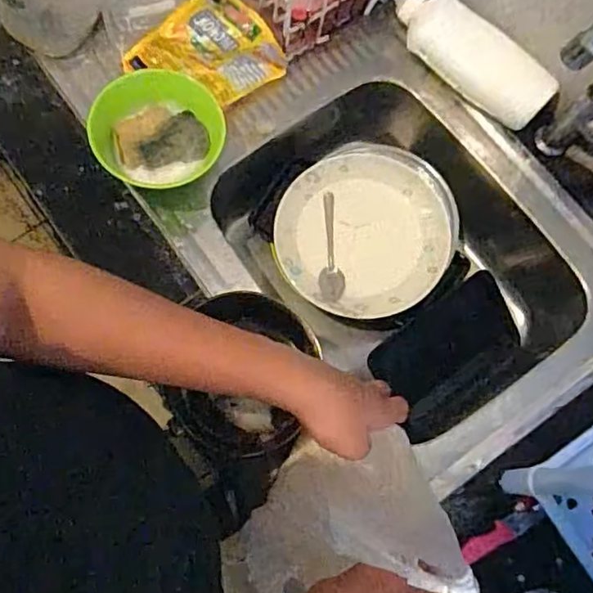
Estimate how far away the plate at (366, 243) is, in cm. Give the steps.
Opposite edges: (272, 234), (460, 234)
Actual span ≈ 24.6 cm
Apparent span = 460 - 272 = 188 px
Focal length ≈ 590 px
Distance from the camera = focal length * actual span / apparent span = 590 * 24.6 / 188 = 77.2 cm
